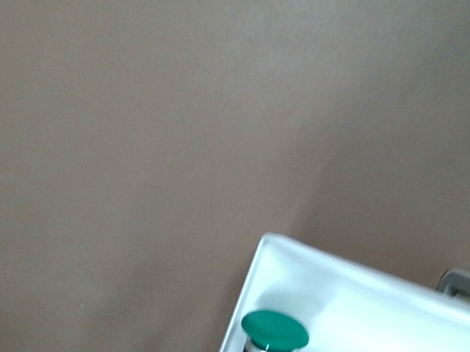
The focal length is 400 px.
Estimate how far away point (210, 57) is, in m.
0.293
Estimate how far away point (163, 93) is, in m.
0.297
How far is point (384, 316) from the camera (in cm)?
24.1
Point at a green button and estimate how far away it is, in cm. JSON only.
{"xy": [272, 330], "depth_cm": 21.6}
